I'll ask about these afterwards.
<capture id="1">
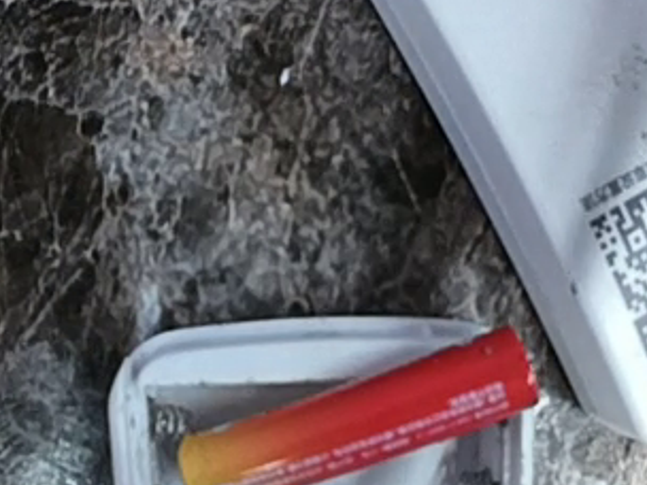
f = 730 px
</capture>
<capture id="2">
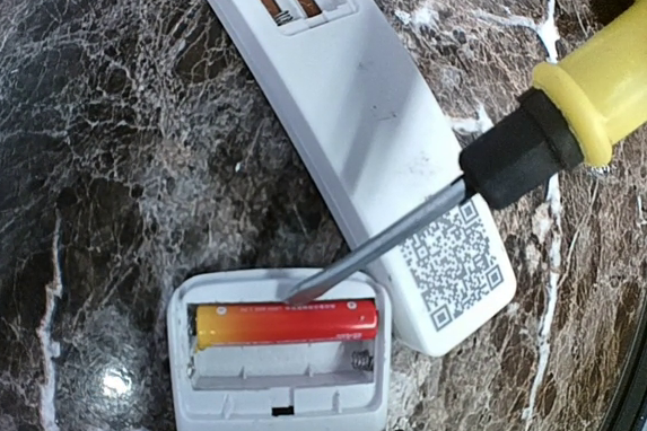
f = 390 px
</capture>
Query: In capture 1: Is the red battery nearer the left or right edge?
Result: right
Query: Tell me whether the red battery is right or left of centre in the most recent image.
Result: left
